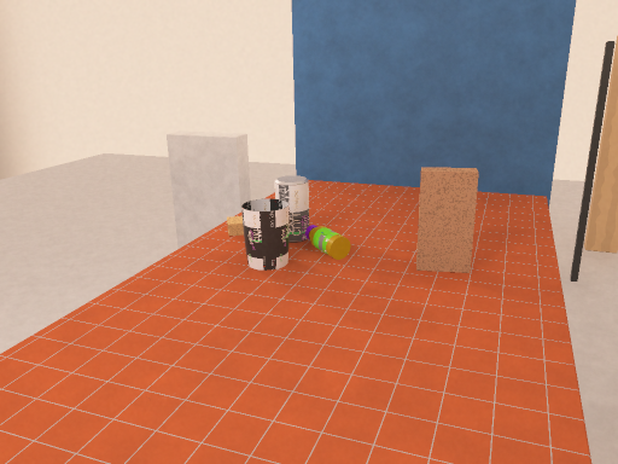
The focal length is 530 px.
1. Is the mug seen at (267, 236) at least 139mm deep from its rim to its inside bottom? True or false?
False
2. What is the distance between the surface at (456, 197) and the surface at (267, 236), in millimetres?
316
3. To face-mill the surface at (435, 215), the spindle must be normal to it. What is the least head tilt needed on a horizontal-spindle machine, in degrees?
0
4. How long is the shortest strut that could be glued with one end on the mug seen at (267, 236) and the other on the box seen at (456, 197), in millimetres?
220
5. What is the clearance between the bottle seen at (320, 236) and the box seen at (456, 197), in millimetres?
119
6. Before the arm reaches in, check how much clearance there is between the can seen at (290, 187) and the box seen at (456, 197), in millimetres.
233
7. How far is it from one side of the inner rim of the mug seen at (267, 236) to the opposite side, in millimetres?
79
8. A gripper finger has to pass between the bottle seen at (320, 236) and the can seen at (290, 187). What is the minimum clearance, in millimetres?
11
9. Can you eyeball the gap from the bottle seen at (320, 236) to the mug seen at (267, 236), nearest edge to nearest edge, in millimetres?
59
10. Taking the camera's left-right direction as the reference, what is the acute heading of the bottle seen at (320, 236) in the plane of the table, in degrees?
61
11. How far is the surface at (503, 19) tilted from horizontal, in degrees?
90
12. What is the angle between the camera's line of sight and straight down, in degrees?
71
